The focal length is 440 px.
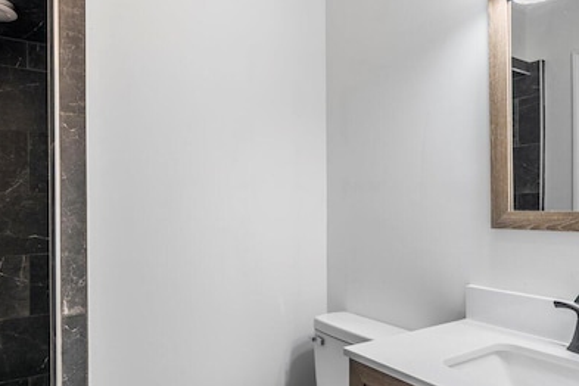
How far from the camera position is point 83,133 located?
1.37m

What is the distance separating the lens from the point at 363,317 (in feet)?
5.70

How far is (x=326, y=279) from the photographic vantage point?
195 cm

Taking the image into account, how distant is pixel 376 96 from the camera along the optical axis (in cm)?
172

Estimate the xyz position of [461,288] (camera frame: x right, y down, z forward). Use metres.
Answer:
(0.54, 0.30, 1.41)

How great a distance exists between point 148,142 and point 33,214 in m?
1.15

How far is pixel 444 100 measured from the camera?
1.48m

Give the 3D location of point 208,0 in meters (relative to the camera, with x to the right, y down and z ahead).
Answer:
(-0.30, -0.71, 1.66)

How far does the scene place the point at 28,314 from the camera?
2215mm

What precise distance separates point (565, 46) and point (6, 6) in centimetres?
204

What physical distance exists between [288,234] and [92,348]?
0.84 metres

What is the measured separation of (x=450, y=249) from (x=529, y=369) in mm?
422

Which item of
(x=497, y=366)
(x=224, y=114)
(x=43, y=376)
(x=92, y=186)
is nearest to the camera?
(x=497, y=366)

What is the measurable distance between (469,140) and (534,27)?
349 millimetres

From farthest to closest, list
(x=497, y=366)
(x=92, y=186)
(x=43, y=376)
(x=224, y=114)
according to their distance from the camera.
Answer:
(x=43, y=376), (x=224, y=114), (x=92, y=186), (x=497, y=366)

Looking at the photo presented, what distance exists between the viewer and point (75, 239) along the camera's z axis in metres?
1.35

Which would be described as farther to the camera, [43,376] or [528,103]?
[43,376]

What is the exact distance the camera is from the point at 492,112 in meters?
1.33

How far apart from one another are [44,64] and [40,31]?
0.19 meters

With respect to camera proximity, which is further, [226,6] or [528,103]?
[226,6]

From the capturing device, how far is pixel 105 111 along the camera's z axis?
142 cm

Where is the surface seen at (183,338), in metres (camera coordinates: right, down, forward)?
(-0.38, 0.52, 1.57)

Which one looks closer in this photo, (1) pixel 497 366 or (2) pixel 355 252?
(1) pixel 497 366
